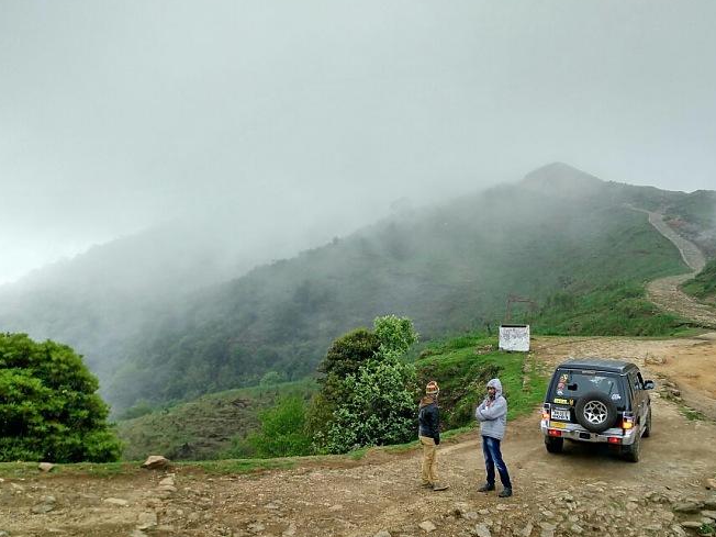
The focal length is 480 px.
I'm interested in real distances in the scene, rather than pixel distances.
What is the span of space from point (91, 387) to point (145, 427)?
47.6 m

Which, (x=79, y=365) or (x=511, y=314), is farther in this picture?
(x=511, y=314)

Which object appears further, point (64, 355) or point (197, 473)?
point (64, 355)

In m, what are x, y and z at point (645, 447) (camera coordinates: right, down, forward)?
(7.07, 4.42, 11.32)

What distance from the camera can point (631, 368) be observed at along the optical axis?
10.6 m

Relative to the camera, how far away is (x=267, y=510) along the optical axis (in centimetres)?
781

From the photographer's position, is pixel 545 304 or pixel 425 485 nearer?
pixel 425 485

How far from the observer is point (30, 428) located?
1212 cm

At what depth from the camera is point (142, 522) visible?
6.99m

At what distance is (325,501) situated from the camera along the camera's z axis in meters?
8.36

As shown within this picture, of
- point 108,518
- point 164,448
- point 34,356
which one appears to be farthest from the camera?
point 164,448

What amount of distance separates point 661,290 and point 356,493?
46.3 metres

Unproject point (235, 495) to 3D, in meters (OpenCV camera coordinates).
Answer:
(-2.14, 4.02, 8.45)

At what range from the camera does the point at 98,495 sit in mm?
7843

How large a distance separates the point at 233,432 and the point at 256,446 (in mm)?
27035

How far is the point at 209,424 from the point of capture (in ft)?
178

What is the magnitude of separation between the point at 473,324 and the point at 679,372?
51.5 metres

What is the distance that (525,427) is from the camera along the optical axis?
1363cm

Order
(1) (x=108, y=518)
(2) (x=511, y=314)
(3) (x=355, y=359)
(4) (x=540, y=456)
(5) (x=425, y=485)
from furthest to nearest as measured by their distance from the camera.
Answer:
(2) (x=511, y=314)
(3) (x=355, y=359)
(4) (x=540, y=456)
(5) (x=425, y=485)
(1) (x=108, y=518)

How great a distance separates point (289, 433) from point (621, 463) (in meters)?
19.7

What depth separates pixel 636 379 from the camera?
10.7 m

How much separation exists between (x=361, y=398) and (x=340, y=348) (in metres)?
3.89

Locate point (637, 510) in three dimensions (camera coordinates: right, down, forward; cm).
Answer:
(493, 427, 810)
